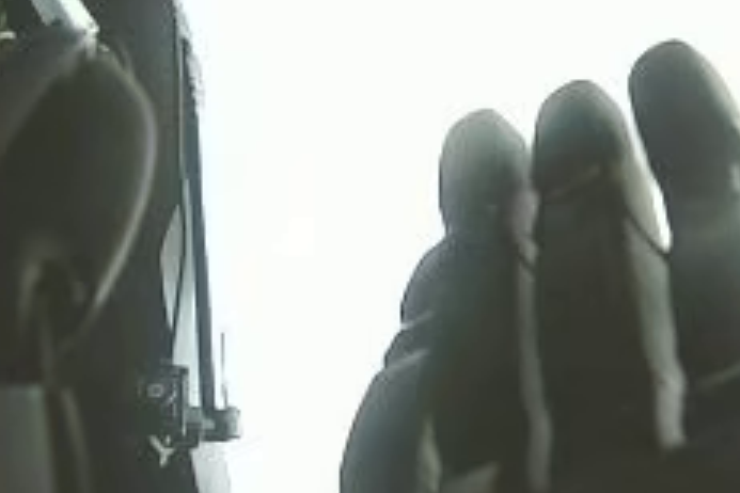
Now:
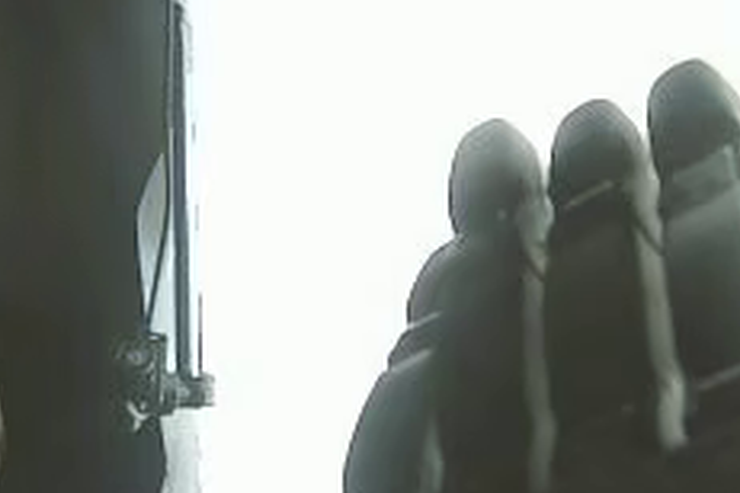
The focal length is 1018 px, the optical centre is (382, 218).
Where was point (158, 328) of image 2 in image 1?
[180, 361]
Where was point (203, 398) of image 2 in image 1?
[228, 431]
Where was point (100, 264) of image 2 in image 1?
[126, 306]
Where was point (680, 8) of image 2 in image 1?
[678, 0]
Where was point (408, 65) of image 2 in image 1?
[412, 81]
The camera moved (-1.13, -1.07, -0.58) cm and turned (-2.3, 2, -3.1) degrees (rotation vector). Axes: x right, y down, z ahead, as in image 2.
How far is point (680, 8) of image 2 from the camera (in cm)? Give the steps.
Same point in image 1: (678, 0)
Lens distortion: small
With the camera's turn undone = (678, 0) rotated by (2.3, -2, 3.1) degrees = (655, -25)
Disparity in y = -25 - 8 = -33 px
Pixels from centre = -25 - 218 = -243 px
Depth = (focal length * move down - pixels from centre * move ahead) / disparity = (1018 * (-1.07) - (-243) * (-0.58)) / (-33) = (-1089.26 - 140.94) / (-33) = -1230.2 / (-33) = 37.3 cm
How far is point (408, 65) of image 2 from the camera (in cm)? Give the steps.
Same point in image 1: (412, 81)
Lens distortion: small
With the camera's turn undone = (412, 81) rotated by (2.3, -2, 3.1) degrees = (385, 40)
Disparity in y = 40 - 65 = -25 px
Pixels from centre = 40 - 218 = -178 px
Depth = (focal length * move down - pixels from centre * move ahead) / disparity = (1018 * (-1.07) - (-178) * (-0.58)) / (-25) = (-1089.26 - 103.24) / (-25) = -1192.5 / (-25) = 47.7 cm
